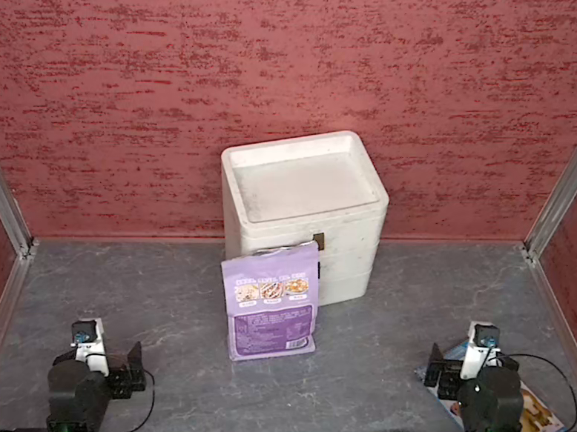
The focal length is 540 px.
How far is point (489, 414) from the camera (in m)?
0.733
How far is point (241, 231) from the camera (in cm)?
92.4
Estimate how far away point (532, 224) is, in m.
1.229
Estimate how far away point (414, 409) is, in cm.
97.4
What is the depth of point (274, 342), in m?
0.993
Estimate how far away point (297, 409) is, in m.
0.970
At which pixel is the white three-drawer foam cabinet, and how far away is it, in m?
(329, 191), 0.988 m
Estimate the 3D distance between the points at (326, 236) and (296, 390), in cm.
28.9
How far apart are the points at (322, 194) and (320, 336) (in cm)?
28.2
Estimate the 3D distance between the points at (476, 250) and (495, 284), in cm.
9.8
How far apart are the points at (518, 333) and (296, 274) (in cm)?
49.7
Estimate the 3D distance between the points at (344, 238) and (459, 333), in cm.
32.7
